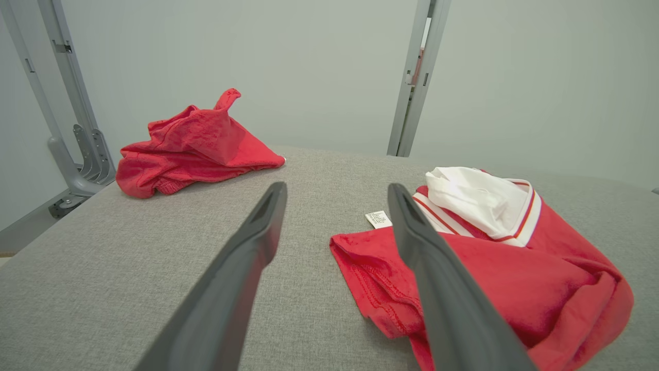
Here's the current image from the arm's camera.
Query: Depth of the red garment at (190, 147) from the viewer? Report lengths in millimetres. No need to be exact. Just the number. Write n/a for anything that's not in the picture.
Result: 310
